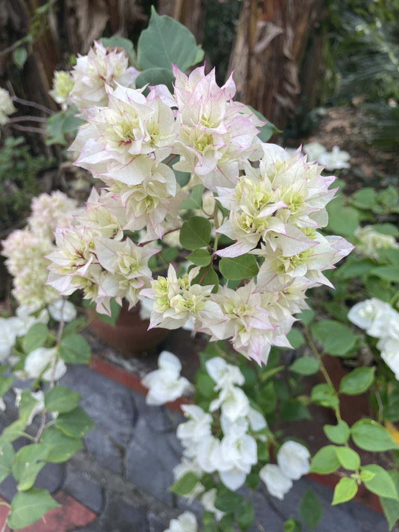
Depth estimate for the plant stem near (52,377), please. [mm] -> It's about 700mm away.
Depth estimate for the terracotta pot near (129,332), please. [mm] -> It's about 1053mm away.
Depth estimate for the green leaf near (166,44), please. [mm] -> It's about 569mm away.
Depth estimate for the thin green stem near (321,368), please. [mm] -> It's about 746mm away.
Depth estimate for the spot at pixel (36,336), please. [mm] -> It's about 734mm away.
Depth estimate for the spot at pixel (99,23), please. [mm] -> It's about 1193mm away.
